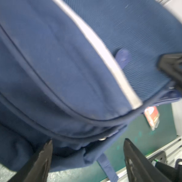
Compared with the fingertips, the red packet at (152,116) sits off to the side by 25.0 centimeters right.
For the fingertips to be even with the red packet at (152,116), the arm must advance 23.8 centimeters.
